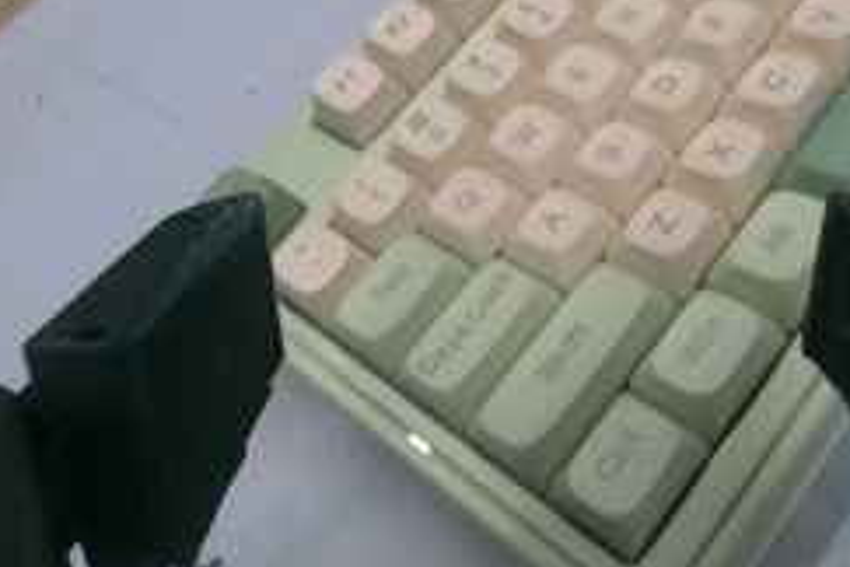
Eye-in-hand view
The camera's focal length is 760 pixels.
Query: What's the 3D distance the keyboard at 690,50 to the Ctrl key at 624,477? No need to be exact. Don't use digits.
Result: four inches
